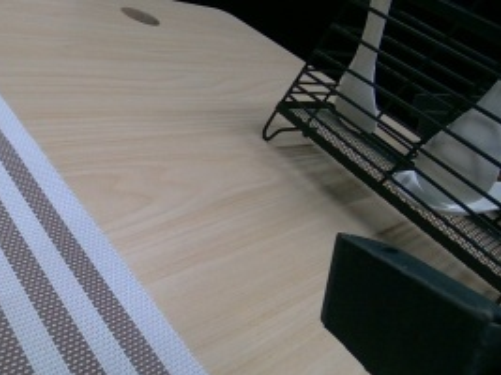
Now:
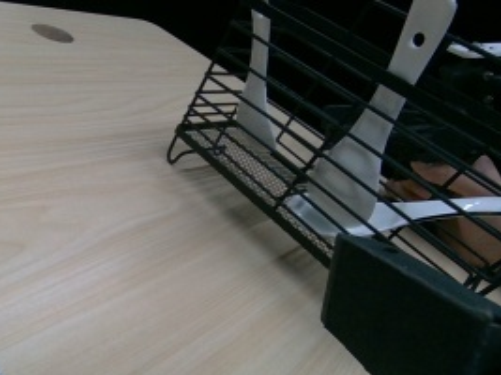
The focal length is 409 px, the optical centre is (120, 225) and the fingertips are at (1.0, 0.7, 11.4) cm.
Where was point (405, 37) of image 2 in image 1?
out of view
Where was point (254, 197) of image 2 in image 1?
[358, 171]
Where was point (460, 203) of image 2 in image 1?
out of view
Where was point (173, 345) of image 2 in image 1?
[295, 297]
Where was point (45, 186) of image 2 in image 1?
[160, 150]
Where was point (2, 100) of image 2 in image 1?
[109, 72]
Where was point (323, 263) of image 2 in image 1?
[433, 236]
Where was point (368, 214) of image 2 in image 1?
[488, 189]
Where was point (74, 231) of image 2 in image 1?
[192, 190]
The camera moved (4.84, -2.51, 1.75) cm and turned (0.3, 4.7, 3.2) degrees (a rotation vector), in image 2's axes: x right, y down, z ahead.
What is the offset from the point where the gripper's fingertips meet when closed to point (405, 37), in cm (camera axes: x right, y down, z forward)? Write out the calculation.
Same point in image 1: out of view, so can't triangulate
Estimated depth ≈ 19.0 cm
Right of the camera ≈ 13.4 cm
Down from the camera ≈ -8.9 cm
From the fingertips = (right, down, depth) - fingertips = (13.4, -8.9, 19.0) - (1.0, 0.7, 11.4) = (12.4, -9.6, 7.6) cm
Between the fingers? no
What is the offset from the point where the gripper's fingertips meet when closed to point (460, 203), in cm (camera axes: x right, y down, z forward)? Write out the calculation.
Same point in image 1: out of view, so can't triangulate
Estimated depth ≈ 23.3 cm
Right of the camera ≈ 19.7 cm
Down from the camera ≈ -1.3 cm
From the fingertips = (right, down, depth) - fingertips = (19.7, -1.3, 23.3) - (1.0, 0.7, 11.4) = (18.7, -2.0, 11.9) cm
Between the fingers? no
